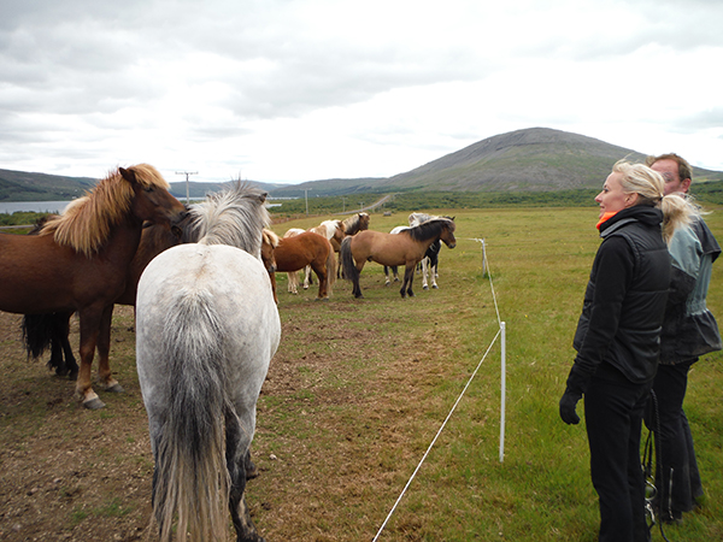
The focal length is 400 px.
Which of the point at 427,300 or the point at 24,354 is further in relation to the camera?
the point at 427,300

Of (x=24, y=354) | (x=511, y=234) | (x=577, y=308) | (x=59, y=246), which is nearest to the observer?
(x=59, y=246)

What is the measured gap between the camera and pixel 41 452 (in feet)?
12.7

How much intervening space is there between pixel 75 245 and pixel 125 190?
79cm

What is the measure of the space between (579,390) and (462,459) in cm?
190

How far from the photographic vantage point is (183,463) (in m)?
2.12

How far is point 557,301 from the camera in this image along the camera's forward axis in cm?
963

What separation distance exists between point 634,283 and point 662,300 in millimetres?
210

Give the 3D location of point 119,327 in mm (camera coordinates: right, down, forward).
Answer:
(-4929, 1143, 8086)

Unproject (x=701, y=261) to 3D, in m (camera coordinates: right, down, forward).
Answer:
(2.43, -0.06, 2.83)

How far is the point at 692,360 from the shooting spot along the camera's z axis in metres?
2.69

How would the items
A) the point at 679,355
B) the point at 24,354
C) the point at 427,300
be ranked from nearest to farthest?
the point at 679,355 < the point at 24,354 < the point at 427,300

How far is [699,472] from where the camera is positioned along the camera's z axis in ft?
10.4

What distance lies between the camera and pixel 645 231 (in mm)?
2105

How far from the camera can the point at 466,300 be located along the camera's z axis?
34.3ft

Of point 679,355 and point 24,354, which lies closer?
point 679,355

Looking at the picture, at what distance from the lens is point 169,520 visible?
83.5 inches

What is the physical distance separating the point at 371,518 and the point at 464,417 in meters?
1.86

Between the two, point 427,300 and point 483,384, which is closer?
point 483,384

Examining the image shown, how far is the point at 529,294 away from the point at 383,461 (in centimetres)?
800

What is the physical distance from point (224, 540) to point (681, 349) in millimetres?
3101

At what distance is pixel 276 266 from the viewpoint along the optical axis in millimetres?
9945

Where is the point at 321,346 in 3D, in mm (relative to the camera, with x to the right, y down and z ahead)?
(-732, 1365, 7184)
